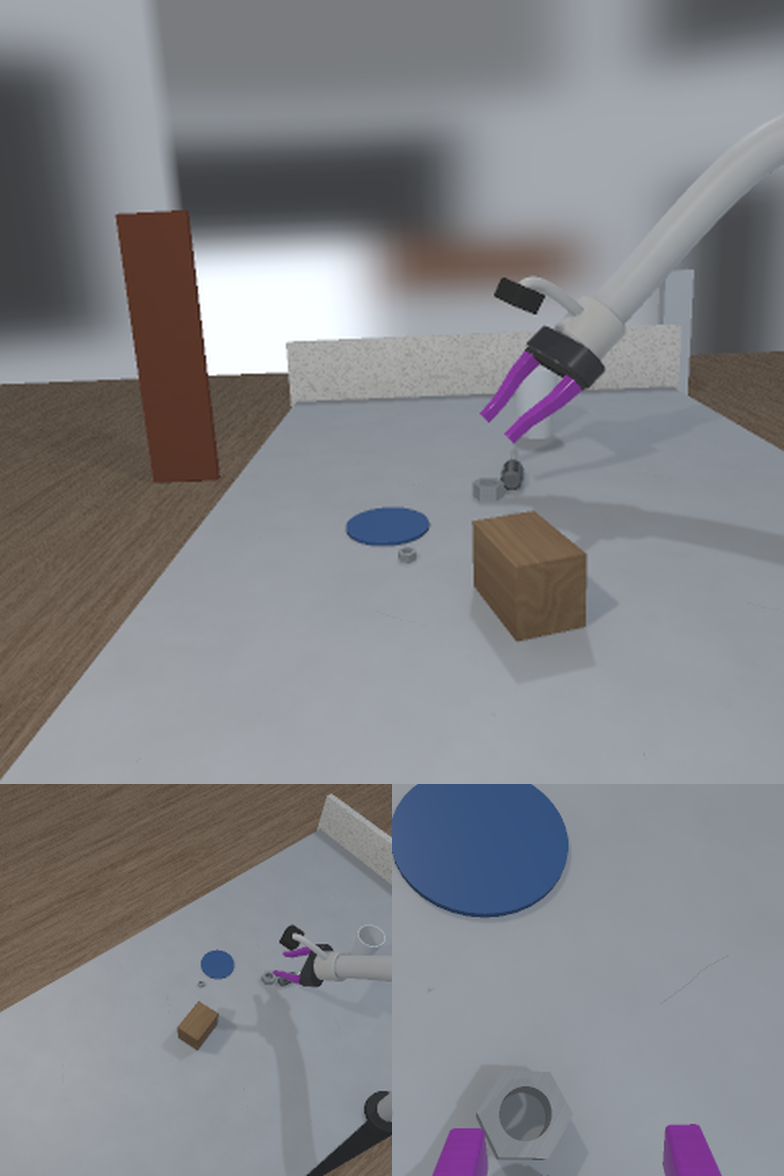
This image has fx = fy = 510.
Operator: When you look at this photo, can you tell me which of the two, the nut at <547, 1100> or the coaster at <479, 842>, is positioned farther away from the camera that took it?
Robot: the coaster
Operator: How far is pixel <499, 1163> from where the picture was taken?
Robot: approx. 204 mm
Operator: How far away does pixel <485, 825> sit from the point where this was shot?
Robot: approx. 253 mm
